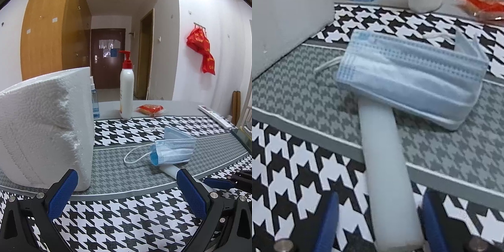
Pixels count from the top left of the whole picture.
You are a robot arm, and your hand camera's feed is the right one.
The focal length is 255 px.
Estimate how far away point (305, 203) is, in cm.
13.5
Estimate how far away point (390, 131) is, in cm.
15.5
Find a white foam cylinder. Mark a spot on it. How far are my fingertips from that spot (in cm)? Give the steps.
Where the fingertips would meet: pixel (381, 202), depth: about 12.9 cm
White foam cylinder: pixel (386, 164), depth: about 13.7 cm
Ahead = object depth - fingertip depth = 13.7 - 12.9 = 0.8 cm
Right of the fingertips: about 0.2 cm
Down from the fingertips: about -1.9 cm
Straight-line distance = sqrt(ahead^2 + right^2 + down^2) = sqrt(0.8^2 + 0.2^2 + (-1.9)^2) = 2.1 cm
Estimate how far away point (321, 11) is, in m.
0.28
